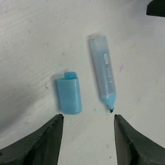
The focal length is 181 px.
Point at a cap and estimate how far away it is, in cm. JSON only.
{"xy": [69, 94], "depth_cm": 18.9}
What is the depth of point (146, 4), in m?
0.289
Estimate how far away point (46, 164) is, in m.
0.095
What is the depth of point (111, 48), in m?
0.245
